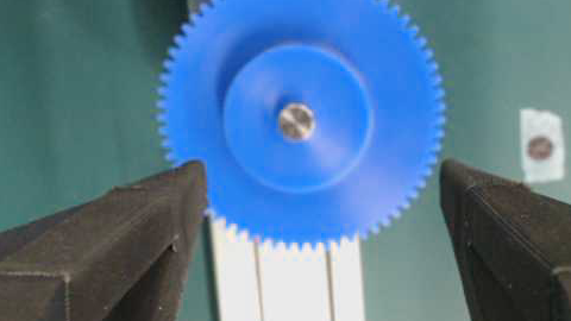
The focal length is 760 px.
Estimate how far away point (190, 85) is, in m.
0.267
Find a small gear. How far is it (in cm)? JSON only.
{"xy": [302, 90], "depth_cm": 25.7}
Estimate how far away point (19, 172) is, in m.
0.347
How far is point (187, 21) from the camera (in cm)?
33.1
